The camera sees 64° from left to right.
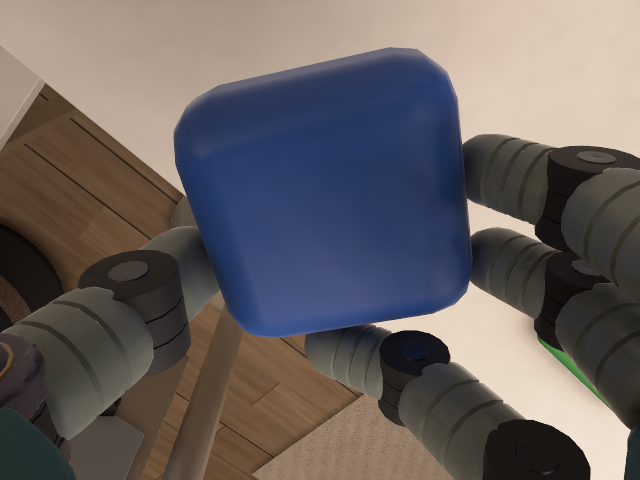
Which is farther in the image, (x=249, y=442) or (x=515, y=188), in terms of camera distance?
(x=249, y=442)

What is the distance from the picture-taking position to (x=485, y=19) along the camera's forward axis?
0.306 metres

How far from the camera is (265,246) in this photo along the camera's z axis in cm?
16.9

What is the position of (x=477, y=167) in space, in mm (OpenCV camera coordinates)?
(52, -24, 170)

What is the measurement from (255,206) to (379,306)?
0.184 feet

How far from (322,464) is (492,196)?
168.2 centimetres

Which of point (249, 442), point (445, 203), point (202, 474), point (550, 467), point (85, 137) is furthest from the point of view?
point (249, 442)

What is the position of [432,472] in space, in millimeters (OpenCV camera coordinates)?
(366, 756, 1668)

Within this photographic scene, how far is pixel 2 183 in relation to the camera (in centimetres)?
125.8

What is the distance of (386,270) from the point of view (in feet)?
0.564

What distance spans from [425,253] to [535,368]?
1.042 ft

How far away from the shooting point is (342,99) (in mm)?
150

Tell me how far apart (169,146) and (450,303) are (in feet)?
0.799

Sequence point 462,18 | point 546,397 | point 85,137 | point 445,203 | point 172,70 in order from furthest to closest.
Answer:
point 85,137, point 546,397, point 172,70, point 462,18, point 445,203

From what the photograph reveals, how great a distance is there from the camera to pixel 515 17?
30.5 centimetres

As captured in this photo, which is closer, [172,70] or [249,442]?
[172,70]

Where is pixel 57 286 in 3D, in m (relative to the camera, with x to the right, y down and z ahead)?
(-0.687, 0.122, 1.342)

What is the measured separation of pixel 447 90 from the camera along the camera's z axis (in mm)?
153

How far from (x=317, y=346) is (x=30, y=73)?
622mm

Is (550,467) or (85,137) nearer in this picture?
(550,467)

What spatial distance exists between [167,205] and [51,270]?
14.54 inches

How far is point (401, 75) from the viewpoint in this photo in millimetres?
149

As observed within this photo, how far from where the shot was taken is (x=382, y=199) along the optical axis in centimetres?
16.0
